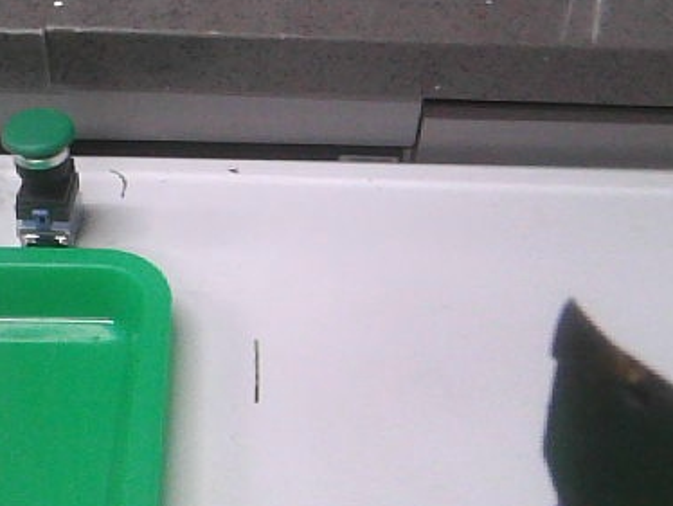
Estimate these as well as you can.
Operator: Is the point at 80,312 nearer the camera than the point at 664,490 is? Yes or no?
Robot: no
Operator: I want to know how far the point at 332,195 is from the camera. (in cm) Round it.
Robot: 54 cm.
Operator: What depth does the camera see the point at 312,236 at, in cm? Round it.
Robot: About 51 cm from the camera.
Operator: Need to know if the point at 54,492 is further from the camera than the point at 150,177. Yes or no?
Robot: no
